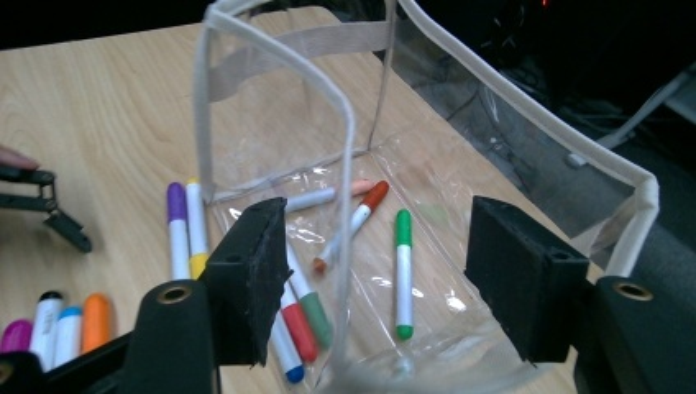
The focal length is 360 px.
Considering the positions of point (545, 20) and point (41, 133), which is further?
point (545, 20)

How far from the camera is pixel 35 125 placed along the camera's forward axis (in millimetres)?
376

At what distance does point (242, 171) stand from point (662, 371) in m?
0.378

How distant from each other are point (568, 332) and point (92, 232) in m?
0.370

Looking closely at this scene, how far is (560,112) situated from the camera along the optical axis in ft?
5.748

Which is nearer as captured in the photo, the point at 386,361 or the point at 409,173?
the point at 386,361

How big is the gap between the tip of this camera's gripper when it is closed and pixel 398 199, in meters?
0.299

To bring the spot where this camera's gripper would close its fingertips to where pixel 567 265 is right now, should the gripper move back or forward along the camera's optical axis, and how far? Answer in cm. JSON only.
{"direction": "back", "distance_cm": 4.5}

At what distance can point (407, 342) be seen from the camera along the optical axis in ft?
1.028

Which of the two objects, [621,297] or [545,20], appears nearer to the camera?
[621,297]

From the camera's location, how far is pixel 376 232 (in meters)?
0.375

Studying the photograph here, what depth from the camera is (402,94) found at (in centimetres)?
52.5

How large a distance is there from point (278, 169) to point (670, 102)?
6.111ft

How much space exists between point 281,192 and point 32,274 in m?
0.220

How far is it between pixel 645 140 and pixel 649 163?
16.5 cm

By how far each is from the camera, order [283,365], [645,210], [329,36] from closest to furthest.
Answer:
[645,210] → [283,365] → [329,36]

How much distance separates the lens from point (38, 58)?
434 millimetres

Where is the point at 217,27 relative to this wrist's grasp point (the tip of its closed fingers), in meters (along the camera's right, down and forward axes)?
(-0.081, -0.104, 0.085)

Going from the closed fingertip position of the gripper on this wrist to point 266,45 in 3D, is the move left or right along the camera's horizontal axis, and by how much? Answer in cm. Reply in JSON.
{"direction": "left", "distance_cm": 5.3}

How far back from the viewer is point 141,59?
46.6 cm

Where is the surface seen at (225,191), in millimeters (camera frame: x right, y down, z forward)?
(-123, -7, 363)

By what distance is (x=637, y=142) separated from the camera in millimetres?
1739

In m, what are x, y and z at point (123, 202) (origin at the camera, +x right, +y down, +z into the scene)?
(-0.215, 0.004, 0.343)

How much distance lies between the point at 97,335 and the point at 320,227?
20.2 cm

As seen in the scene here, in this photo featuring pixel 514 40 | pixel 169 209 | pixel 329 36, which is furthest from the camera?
pixel 514 40

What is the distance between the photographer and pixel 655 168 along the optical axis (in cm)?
164.5

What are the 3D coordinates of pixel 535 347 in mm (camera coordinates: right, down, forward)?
(39, 30, 72)
